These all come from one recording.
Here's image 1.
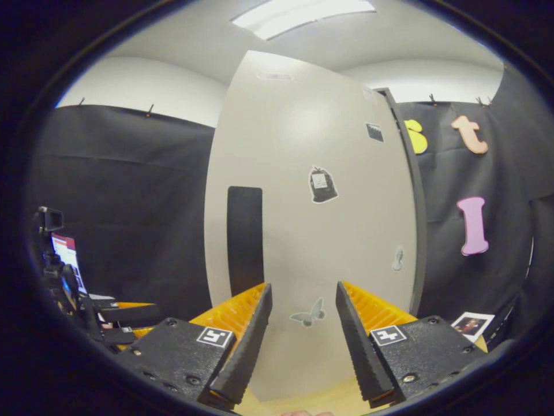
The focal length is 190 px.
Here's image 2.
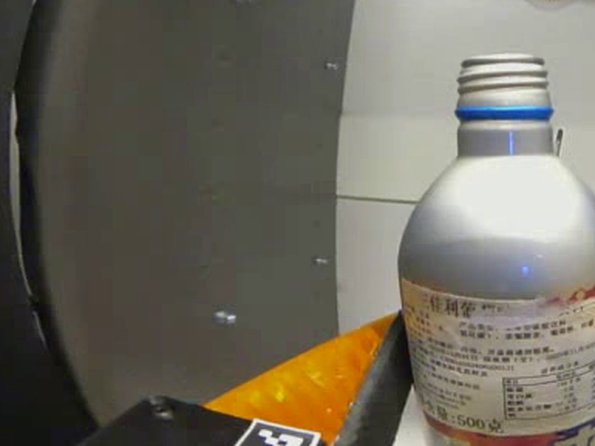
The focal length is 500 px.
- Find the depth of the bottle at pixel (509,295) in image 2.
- 10.1 centimeters
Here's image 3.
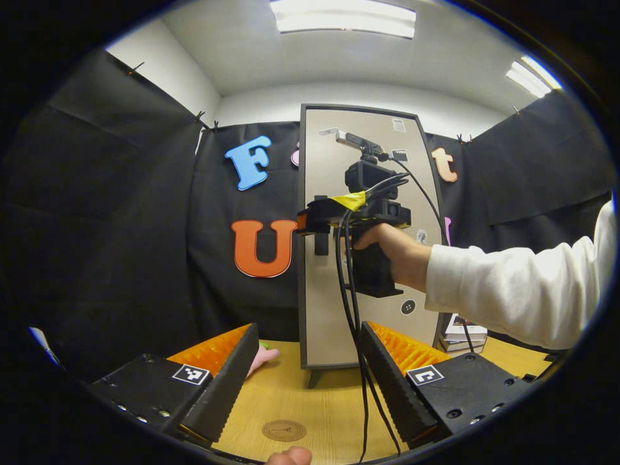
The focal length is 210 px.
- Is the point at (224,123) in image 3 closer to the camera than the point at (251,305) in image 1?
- No
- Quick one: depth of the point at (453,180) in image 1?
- 26.6 centimeters
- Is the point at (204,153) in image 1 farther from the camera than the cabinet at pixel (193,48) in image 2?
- Yes
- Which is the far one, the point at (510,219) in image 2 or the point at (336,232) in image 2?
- The point at (336,232) in image 2
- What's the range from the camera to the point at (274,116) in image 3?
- 145.8 centimeters
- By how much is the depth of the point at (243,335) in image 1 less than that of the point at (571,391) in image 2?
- 3.4 centimeters
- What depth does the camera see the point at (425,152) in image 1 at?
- 31.7 centimeters
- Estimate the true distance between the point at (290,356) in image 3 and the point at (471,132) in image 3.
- 212.0 centimeters
